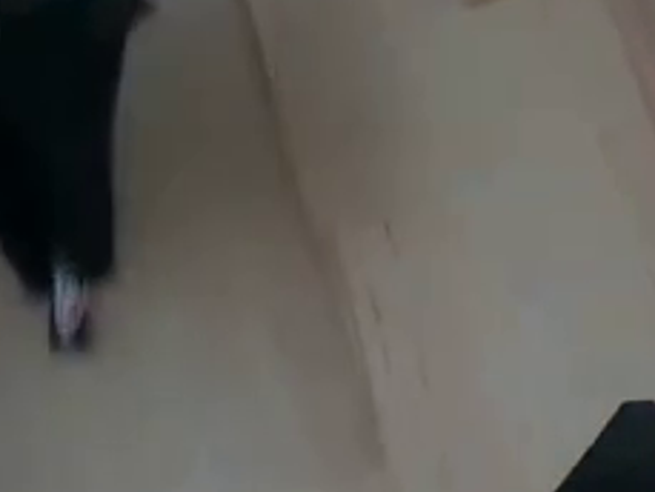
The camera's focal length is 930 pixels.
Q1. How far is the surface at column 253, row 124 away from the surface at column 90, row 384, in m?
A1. Looks like 0.092 m.

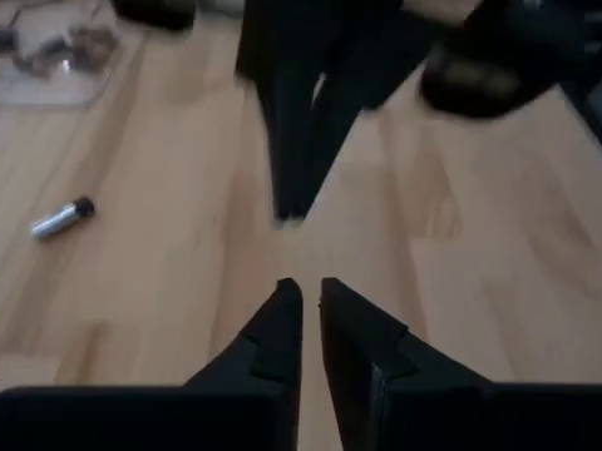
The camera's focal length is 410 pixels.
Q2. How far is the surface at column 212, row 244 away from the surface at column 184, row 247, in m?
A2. Looks like 0.021 m.

